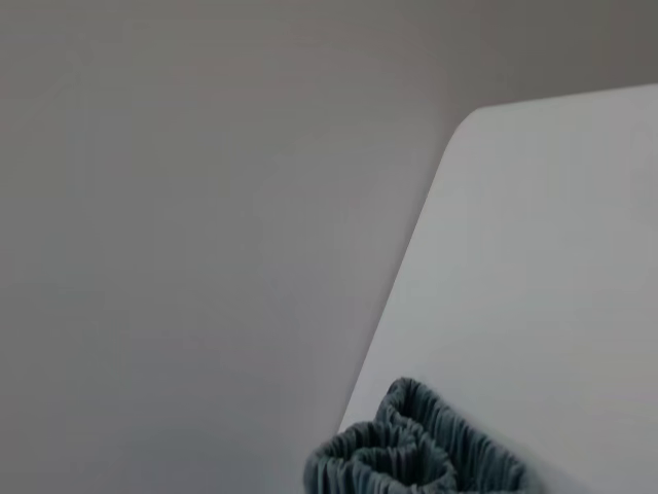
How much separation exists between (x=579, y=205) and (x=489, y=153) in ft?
0.312

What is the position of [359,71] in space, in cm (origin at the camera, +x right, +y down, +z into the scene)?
(1.5, -11.3, 40.0)

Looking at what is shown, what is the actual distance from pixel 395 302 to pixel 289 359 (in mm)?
81

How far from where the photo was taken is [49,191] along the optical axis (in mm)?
350

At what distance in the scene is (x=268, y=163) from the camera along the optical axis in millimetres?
389

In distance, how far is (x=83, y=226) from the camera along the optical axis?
35.9cm

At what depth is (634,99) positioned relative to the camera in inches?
10.23

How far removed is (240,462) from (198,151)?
205 millimetres

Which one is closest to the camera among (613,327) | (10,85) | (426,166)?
(613,327)

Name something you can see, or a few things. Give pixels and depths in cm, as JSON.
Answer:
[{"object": "shorts", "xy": [411, 452], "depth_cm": 28.4}]

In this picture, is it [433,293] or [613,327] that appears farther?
[433,293]

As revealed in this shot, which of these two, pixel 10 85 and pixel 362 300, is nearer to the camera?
pixel 10 85

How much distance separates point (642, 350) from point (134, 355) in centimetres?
28.1

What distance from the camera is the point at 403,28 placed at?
1.327 feet

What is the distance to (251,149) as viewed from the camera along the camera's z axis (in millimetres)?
384

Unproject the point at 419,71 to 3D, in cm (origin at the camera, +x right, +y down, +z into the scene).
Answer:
(5.5, -11.7, 41.2)

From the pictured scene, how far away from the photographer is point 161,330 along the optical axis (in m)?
0.383

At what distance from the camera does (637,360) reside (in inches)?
8.49
